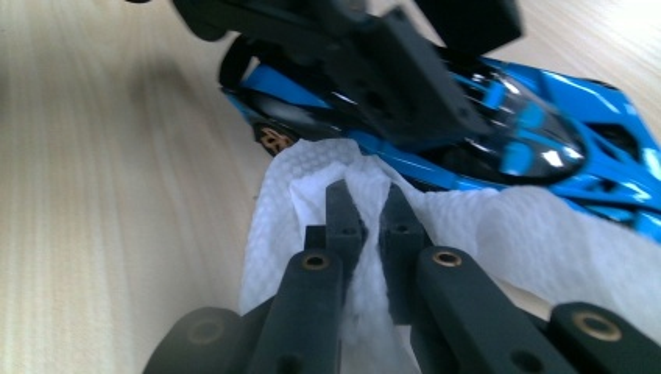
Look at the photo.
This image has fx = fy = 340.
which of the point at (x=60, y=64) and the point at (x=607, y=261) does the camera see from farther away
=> point at (x=60, y=64)
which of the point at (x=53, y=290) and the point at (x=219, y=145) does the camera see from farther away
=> point at (x=219, y=145)
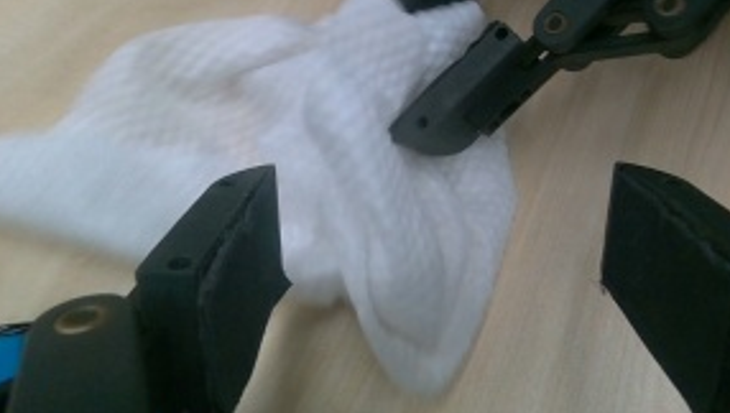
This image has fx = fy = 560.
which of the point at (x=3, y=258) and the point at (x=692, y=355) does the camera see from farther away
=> point at (x=3, y=258)
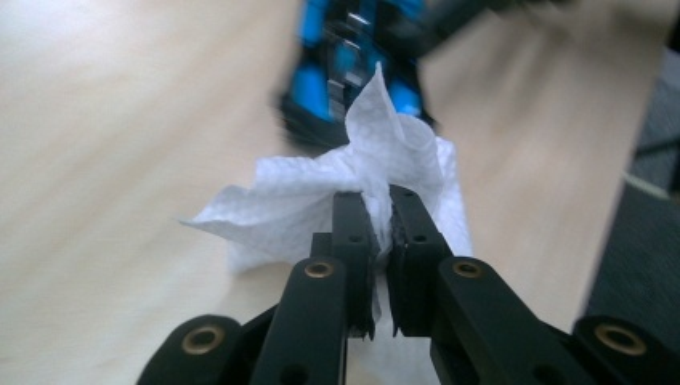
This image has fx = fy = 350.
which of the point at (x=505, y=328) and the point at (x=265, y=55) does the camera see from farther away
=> point at (x=265, y=55)
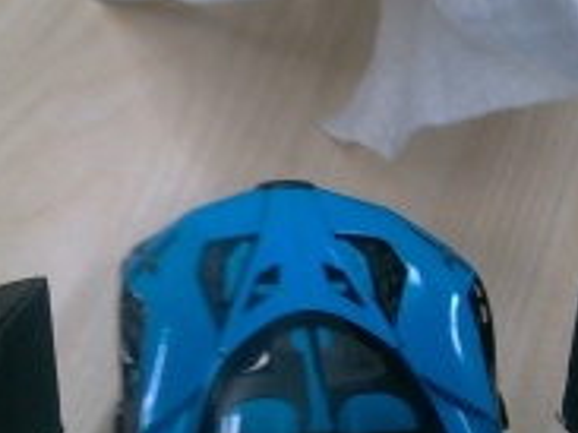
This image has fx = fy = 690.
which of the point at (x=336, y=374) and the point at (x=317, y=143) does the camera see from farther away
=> point at (x=317, y=143)
